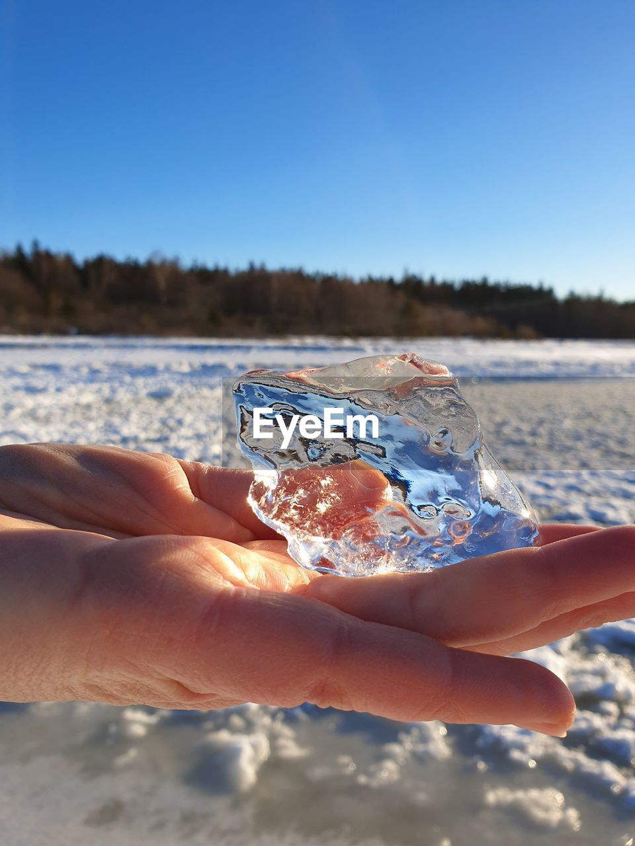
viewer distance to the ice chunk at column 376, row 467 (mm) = 148
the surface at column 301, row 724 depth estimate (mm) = 160
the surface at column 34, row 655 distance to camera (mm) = 107
